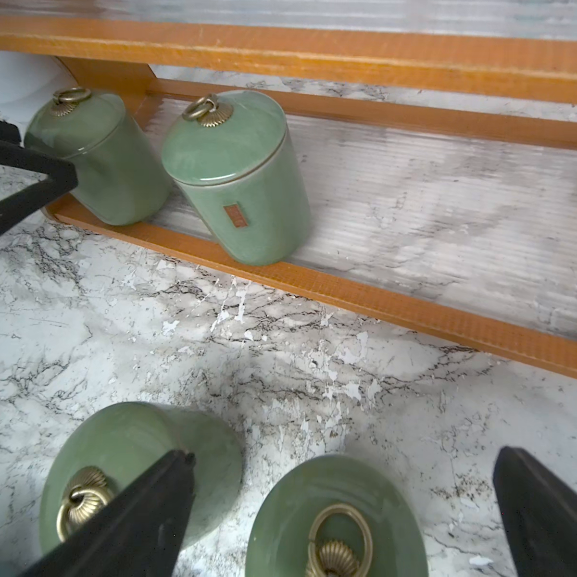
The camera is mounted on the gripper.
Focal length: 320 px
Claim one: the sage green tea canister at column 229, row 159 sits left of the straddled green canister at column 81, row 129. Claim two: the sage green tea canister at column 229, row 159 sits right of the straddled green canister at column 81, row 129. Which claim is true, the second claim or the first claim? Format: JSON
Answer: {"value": "the second claim"}
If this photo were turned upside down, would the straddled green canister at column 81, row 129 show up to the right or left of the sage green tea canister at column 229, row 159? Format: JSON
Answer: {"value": "right"}
